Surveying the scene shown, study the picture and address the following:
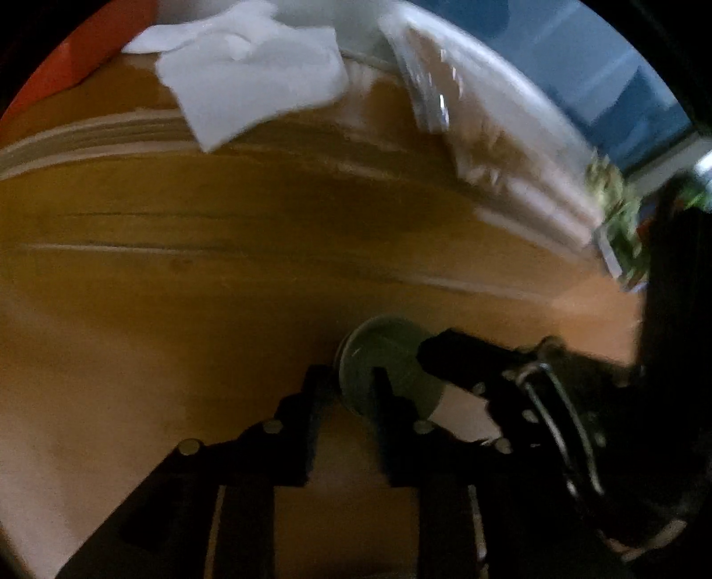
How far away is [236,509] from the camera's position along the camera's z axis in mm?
48

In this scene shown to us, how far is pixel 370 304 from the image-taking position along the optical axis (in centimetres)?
19.0

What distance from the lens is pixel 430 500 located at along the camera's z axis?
53mm

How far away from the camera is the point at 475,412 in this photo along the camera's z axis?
21.8cm

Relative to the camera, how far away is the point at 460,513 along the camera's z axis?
47 mm

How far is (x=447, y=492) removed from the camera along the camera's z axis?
5.4 cm
